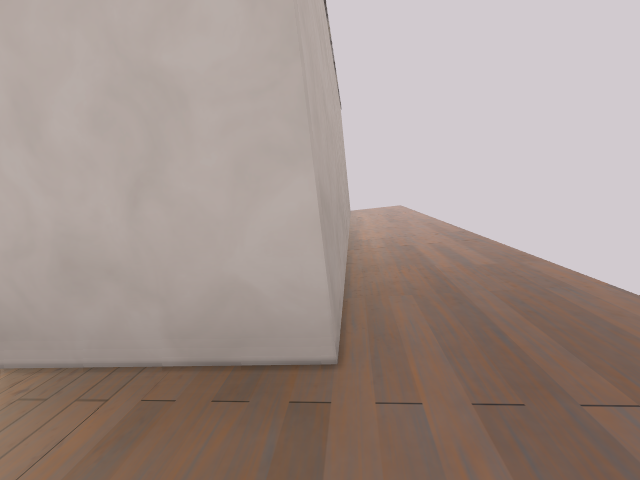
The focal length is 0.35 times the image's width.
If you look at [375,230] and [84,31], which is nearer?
[84,31]

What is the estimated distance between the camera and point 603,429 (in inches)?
24.08

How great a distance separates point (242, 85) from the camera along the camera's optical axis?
2.575ft

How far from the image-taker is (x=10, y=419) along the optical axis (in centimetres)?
87.8

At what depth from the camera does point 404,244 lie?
2.628 meters

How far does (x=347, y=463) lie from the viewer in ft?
1.988

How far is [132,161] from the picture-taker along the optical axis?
2.917 feet

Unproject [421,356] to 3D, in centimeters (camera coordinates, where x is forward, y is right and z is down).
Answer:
(94.0, 39.1, 44.8)

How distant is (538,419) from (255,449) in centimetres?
76.7

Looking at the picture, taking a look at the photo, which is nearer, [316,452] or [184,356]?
[316,452]

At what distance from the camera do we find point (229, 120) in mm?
813

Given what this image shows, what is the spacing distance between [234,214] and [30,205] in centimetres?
86.9

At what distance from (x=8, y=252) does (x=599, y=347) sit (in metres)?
2.374

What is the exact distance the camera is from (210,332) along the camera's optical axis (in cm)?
100.1

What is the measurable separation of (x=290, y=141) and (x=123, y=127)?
609mm

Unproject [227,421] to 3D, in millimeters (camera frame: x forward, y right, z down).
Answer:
(763, -289, 567)

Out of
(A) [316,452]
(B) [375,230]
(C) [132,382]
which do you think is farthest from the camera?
(B) [375,230]

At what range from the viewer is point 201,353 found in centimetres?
102.9

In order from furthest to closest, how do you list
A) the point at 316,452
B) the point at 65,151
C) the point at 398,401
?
the point at 65,151 > the point at 398,401 > the point at 316,452

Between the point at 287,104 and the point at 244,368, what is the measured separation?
1.000 metres

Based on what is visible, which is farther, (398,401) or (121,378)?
(121,378)

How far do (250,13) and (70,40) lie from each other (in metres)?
0.641

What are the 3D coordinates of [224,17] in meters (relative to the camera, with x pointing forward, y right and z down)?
(0.750, -0.293, -0.684)
